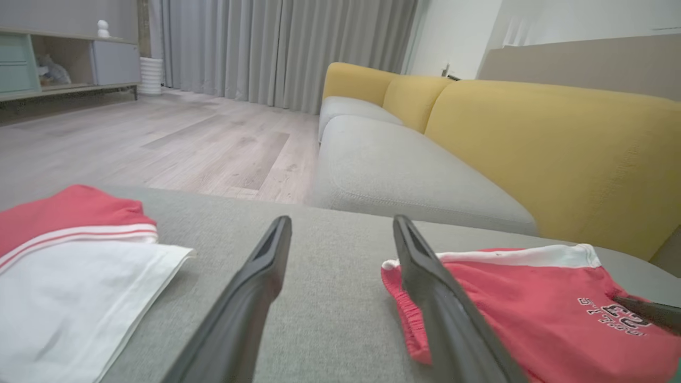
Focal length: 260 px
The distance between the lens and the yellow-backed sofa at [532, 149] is 0.8 m.
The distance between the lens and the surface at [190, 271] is 0.2 m.
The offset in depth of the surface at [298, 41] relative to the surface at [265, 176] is 1.8 m.
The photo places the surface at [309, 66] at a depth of 3.3 m.
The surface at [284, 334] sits 0.2 m from the camera.
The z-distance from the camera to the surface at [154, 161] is 1.3 m.
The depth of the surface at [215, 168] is 1.4 m.
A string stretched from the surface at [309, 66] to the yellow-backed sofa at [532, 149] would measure 3.1 m.
